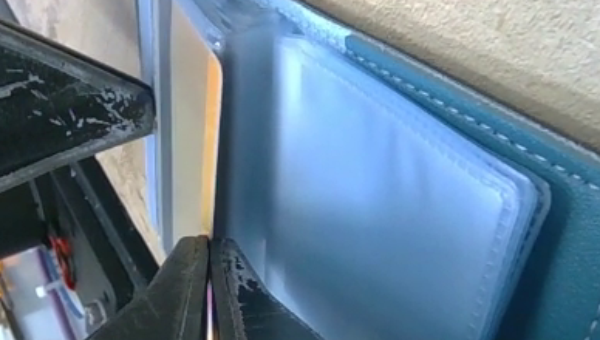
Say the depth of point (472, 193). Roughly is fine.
4 inches
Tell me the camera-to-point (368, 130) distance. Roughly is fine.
5 inches
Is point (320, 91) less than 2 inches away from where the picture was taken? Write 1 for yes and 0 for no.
0
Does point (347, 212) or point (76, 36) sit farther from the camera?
point (76, 36)
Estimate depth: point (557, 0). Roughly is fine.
4 inches
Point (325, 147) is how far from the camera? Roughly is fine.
5 inches
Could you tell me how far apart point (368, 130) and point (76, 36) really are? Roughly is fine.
7 inches
